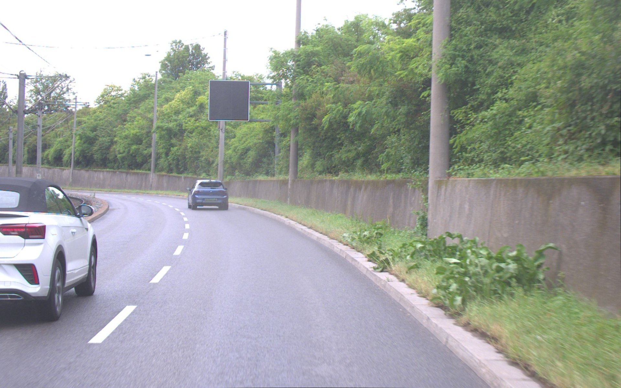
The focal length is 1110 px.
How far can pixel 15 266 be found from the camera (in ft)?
33.9

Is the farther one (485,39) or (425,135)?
(425,135)

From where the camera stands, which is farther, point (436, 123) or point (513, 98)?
point (436, 123)

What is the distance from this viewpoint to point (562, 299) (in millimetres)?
11402

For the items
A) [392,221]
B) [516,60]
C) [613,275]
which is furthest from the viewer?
[392,221]

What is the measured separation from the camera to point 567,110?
16.0 metres

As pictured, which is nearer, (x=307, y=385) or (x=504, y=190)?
(x=307, y=385)

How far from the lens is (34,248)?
1049cm

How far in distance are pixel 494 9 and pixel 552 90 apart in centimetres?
554

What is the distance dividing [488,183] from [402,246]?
3573 mm

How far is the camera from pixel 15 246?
10346 mm

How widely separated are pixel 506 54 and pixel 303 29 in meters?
30.6

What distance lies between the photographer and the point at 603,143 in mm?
14619

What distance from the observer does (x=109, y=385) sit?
822 centimetres

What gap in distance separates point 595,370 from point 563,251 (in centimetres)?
462

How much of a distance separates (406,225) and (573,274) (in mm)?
12415

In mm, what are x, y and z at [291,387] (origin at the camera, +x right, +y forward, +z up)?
(-124, 8114, -1439)

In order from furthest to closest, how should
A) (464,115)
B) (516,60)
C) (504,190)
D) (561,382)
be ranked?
(464,115) → (516,60) → (504,190) → (561,382)

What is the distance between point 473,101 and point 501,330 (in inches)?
609

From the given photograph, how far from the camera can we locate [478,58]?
20574mm

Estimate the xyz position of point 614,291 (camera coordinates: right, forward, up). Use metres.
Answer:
(2.85, 10.36, -0.94)

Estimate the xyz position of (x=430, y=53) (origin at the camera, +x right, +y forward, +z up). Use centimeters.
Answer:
(275, 2489, 304)

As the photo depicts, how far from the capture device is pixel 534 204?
45.5 feet
